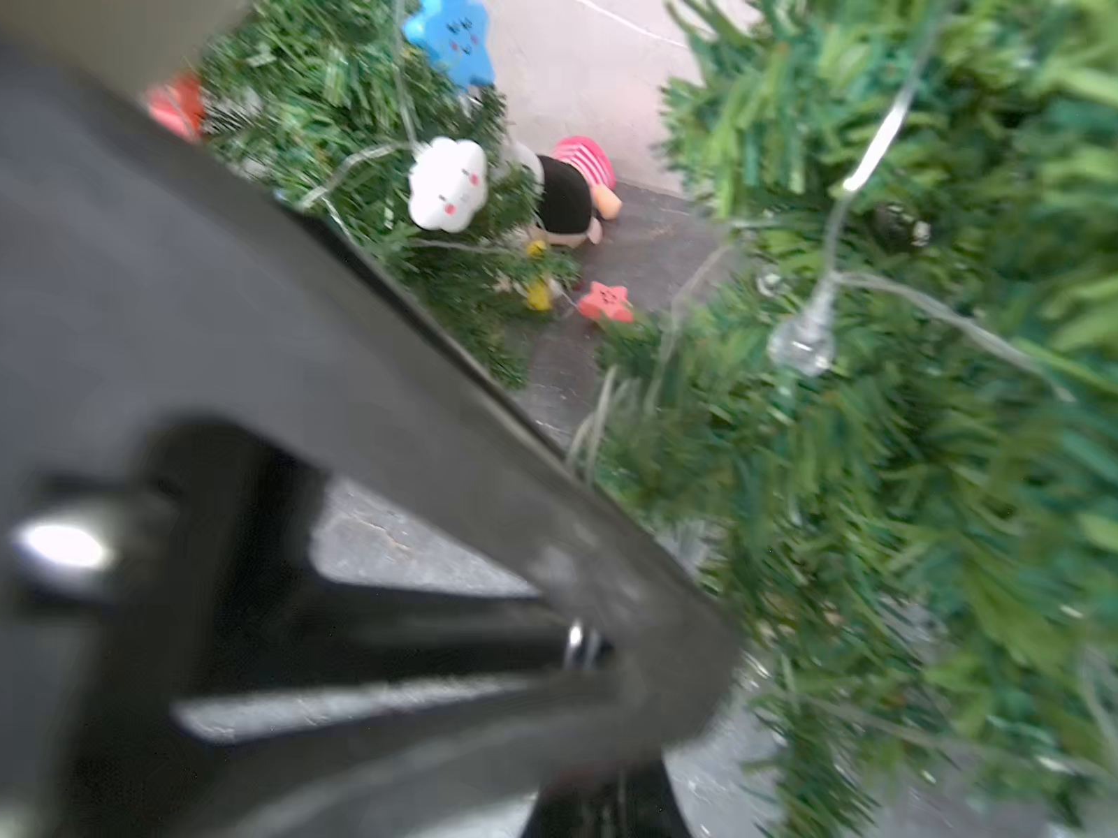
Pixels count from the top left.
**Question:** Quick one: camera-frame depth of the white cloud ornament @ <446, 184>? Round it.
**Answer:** 26 centimetres

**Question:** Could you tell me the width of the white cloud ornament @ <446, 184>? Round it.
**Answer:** 4 centimetres

